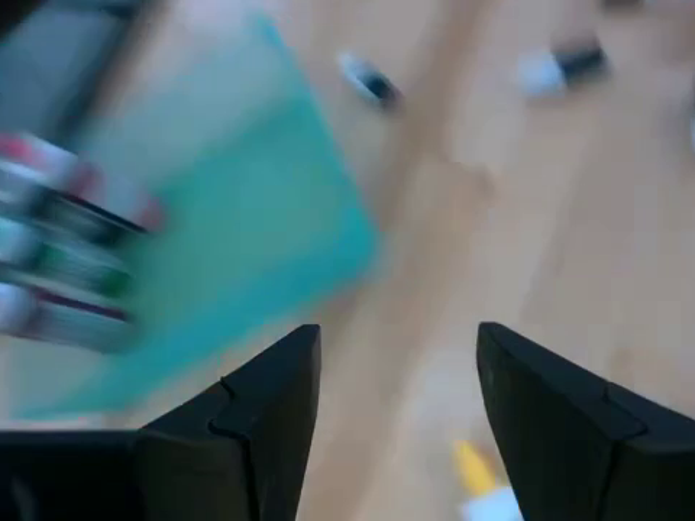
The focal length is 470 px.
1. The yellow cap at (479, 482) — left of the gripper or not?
No.
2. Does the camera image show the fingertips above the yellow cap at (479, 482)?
Yes.
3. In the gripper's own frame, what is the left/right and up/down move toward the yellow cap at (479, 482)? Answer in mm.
Right: 43 mm / down: 106 mm.
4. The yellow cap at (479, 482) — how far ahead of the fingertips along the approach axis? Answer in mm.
65 mm.
